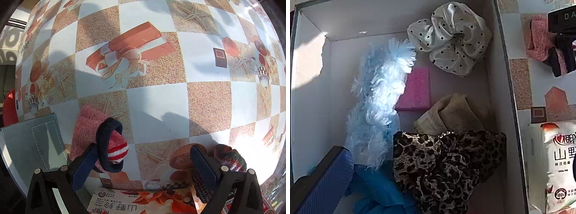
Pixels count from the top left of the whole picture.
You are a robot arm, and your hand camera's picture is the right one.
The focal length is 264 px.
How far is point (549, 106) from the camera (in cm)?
31.3
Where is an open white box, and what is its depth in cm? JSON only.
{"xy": [310, 107], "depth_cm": 24.7}
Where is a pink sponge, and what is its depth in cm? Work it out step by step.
Pixel: (415, 91)
Opposite edges: (413, 111), (414, 67)
Apparent span = sqrt((414 - 413)^2 + (111 - 67)^2) = 44 px
Real span: about 4.9 cm
Depth = focal length * real span / apparent span = 264 * 4.9 / 44 = 29.4 cm
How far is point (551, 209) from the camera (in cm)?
22.4
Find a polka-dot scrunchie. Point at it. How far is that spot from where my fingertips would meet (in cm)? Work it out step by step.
Where the fingertips would meet: pixel (461, 142), depth: about 13.1 cm
Polka-dot scrunchie: pixel (454, 38), depth: about 29.4 cm
Forward = object depth - fingertip depth = 29.4 - 13.1 = 16.3 cm
Right of the fingertips: about -0.9 cm
Down from the fingertips: about -7.4 cm
Straight-line distance = sqrt(forward^2 + right^2 + down^2) = sqrt(16.3^2 + (-0.9)^2 + (-7.4)^2) = 17.9 cm
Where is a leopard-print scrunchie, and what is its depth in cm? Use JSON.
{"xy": [447, 167], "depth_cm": 21.8}
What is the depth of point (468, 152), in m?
0.24
